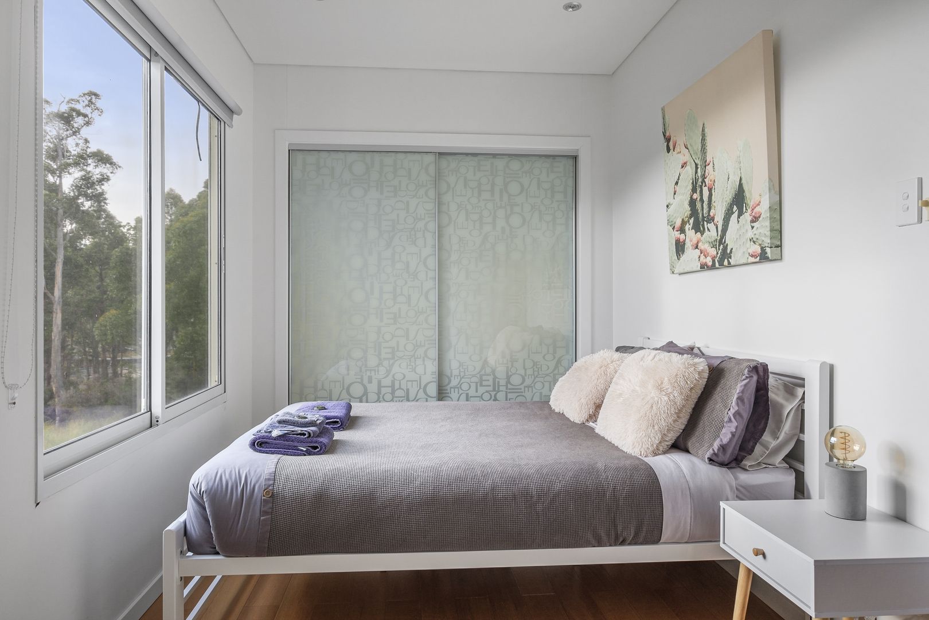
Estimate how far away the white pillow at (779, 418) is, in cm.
204.3
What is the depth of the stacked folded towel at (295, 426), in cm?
222.5
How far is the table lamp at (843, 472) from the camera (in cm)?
161.1
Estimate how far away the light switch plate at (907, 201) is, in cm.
156.4
